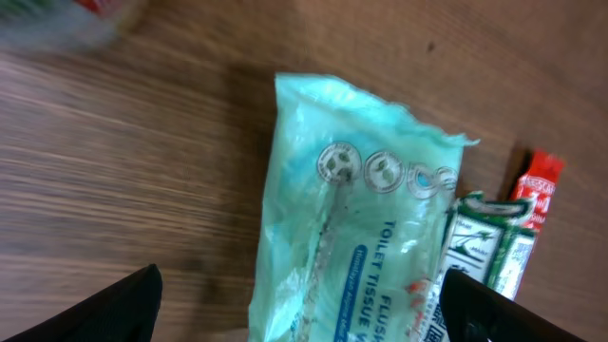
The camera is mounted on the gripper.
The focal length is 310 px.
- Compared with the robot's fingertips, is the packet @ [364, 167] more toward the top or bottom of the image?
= top
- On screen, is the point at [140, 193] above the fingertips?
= yes
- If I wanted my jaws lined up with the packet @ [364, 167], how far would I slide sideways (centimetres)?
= right 2.1
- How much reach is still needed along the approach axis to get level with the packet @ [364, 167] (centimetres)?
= 2.3
